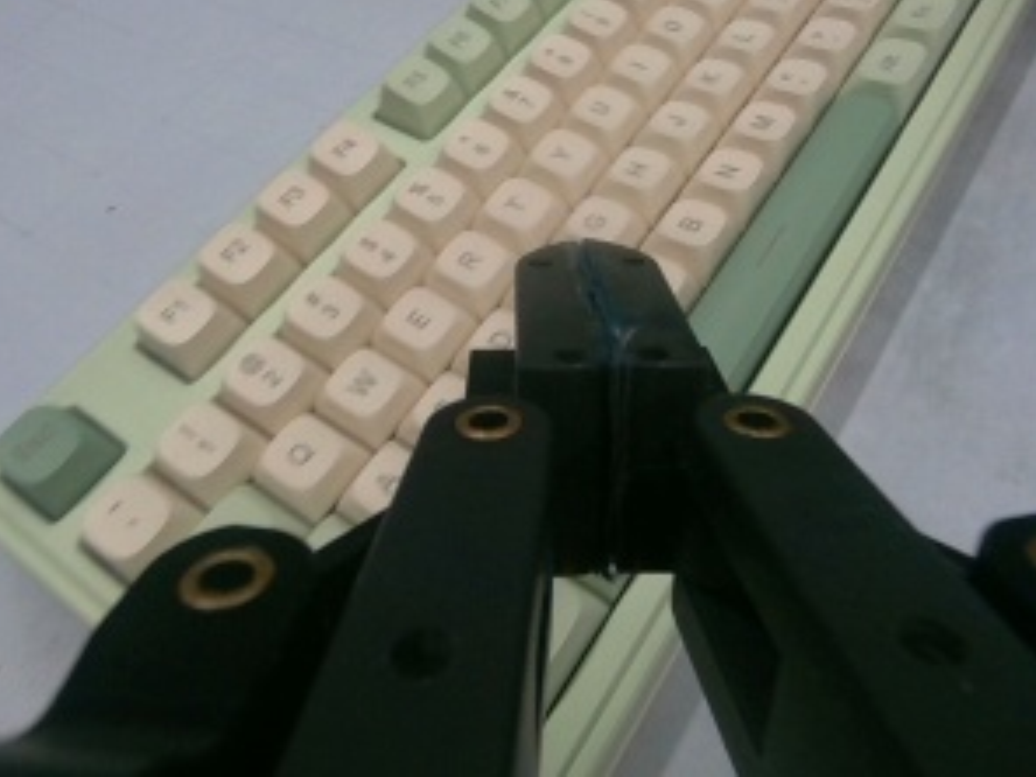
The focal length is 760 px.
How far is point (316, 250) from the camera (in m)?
0.181
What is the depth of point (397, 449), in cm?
15.0
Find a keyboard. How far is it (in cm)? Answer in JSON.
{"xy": [684, 99], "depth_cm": 19.7}
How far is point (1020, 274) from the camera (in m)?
0.188
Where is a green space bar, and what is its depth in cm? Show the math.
Position in the image: (764, 278)
Endpoints: (761, 210), (826, 251)
Apparent size = √((826 - 761)² + (251 - 210)²) = 77 px
Actual size ≈ 1.7 cm
Distance from the camera = focal length × actual size / apparent size = 760 × 1.7 / 77 = 16.8 cm
